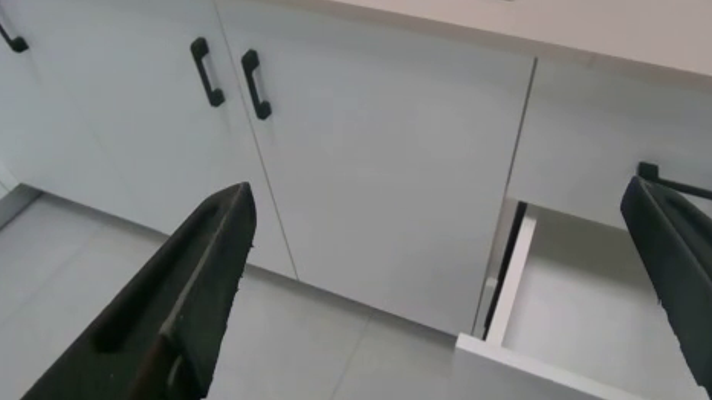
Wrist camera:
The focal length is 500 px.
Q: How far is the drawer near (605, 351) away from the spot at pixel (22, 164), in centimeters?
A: 126.8
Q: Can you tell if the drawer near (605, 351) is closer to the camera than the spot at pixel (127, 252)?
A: Yep
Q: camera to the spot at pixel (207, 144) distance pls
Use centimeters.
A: 82.9
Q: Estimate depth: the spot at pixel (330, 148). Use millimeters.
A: 702
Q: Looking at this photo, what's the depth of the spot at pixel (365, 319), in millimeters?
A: 1077
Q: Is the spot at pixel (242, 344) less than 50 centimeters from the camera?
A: Nope
